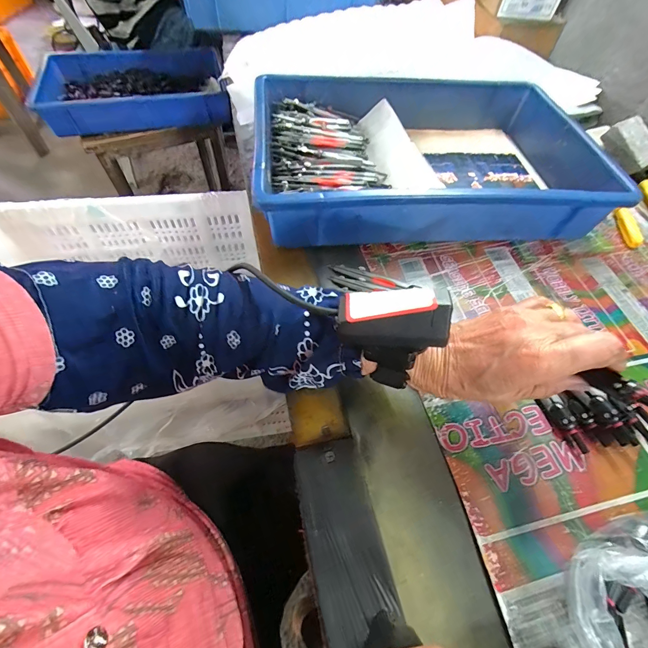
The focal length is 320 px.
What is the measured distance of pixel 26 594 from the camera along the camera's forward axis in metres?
0.161

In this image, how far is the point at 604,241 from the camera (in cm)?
41.3

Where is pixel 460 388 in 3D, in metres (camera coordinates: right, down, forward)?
(0.093, 0.044, 0.218)

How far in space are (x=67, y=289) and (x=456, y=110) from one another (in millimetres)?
592

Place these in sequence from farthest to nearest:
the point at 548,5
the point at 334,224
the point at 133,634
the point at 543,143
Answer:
the point at 548,5 → the point at 543,143 → the point at 334,224 → the point at 133,634

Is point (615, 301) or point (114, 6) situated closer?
point (615, 301)

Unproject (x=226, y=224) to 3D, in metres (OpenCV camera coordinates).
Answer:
(-0.192, -0.198, 0.652)

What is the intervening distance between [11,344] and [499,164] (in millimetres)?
589

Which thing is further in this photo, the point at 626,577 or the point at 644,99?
the point at 644,99

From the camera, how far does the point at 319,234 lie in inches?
14.42

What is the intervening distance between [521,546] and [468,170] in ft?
1.517

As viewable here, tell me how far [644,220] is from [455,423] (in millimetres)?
428

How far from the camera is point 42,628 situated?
16.0 cm

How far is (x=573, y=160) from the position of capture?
0.437 metres

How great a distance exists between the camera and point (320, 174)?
38.1 cm

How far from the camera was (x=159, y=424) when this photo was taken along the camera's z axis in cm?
49.1

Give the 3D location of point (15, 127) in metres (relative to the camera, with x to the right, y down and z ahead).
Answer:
(-1.323, -0.841, 1.435)

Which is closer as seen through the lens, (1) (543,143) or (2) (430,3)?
(1) (543,143)

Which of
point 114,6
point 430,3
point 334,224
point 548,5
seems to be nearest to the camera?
point 334,224

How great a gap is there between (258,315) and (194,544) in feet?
0.641

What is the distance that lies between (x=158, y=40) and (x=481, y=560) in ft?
4.373

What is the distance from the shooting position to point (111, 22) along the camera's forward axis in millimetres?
921

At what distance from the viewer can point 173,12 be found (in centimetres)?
88.4
